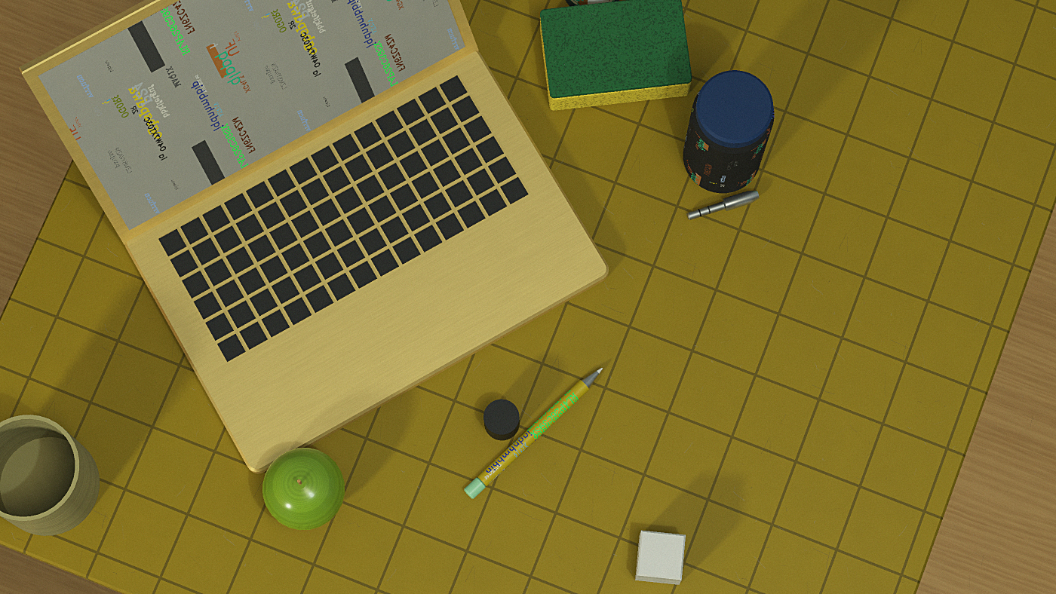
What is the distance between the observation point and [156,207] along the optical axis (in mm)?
1796

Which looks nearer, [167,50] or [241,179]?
[167,50]

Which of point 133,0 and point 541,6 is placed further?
point 133,0

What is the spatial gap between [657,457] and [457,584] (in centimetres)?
17.8

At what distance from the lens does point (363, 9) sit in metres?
1.762

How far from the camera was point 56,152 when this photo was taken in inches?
98.86

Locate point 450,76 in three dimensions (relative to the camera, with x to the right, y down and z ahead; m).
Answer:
(-0.060, -0.172, 1.835)

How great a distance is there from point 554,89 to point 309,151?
19.5 cm

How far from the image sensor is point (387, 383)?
1779 millimetres

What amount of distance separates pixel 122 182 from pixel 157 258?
7.0 cm

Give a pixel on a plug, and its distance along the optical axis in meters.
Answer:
(726,204), 1.812 meters

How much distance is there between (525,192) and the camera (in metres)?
1.812

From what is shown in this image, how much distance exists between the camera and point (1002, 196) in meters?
1.824

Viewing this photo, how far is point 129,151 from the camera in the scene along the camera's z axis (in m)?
1.749

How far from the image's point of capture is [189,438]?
1.782 m

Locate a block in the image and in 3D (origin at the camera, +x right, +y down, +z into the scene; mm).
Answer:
(660, 557), at (97, 191, 1726)

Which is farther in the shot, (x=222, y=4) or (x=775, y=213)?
(x=775, y=213)

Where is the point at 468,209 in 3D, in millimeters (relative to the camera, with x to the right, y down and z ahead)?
(-46, -67, 1809)

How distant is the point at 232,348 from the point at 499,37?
32.3 cm
